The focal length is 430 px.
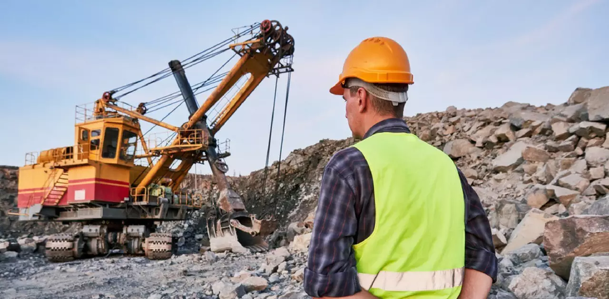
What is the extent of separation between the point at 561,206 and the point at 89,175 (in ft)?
37.8

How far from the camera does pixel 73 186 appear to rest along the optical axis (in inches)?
492

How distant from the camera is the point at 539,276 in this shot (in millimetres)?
3477

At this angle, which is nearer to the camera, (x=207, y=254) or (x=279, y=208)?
(x=207, y=254)

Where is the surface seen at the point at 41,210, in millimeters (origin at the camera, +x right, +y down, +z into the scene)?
(-7751, 1803, 12711)

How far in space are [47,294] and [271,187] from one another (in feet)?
52.0

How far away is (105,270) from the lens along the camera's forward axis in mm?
9383

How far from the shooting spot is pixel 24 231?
2419cm

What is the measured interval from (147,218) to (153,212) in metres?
0.26

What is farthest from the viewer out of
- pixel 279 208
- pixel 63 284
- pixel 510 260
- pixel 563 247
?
pixel 279 208

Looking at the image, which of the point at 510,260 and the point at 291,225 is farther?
the point at 291,225

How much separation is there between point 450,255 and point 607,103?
8972mm

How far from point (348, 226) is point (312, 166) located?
2133 cm

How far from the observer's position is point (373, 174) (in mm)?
1136

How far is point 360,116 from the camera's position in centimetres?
137

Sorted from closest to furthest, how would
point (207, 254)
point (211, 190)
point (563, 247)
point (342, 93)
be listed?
point (342, 93) < point (563, 247) < point (207, 254) < point (211, 190)

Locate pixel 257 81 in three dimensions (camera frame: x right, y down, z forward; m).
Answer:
(-1.59, -2.29, 14.45)

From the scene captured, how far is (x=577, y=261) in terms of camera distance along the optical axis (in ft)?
9.94

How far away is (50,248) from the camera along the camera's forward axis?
11.8 meters

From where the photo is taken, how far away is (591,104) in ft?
28.7

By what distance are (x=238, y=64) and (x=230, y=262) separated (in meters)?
6.70

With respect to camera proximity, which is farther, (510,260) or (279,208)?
(279,208)

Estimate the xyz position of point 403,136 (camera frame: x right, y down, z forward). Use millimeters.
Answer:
(295, -39, 1286)
